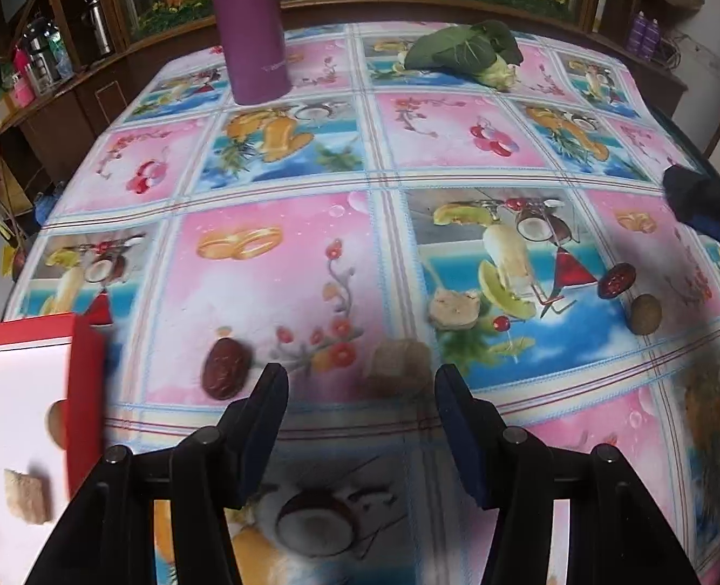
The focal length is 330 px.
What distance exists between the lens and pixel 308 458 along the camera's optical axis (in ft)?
0.410

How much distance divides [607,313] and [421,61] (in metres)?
0.319

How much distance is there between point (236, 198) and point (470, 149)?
175mm

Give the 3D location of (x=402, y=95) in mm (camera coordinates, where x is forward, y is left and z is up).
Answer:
(280, -41, 190)

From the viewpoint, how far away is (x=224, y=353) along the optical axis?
13.5cm

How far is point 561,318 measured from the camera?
154 mm

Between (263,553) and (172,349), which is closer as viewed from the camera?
(263,553)

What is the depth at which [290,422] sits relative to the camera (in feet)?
0.438

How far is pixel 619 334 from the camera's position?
147mm

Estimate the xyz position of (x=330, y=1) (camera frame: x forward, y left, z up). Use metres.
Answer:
(0.772, 0.098, 0.944)

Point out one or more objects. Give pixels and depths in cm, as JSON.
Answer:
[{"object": "round brown fruit", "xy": [646, 314], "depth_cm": 13.6}, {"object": "pale tan chunk", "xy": [400, 359], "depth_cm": 13.8}]

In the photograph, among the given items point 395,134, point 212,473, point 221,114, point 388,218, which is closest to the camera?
point 212,473

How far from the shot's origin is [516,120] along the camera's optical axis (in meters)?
0.261

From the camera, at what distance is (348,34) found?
343 millimetres

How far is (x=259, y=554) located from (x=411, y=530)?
0.209 feet

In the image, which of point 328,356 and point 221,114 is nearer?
point 328,356

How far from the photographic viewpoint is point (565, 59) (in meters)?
0.332

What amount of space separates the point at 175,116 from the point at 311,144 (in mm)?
186
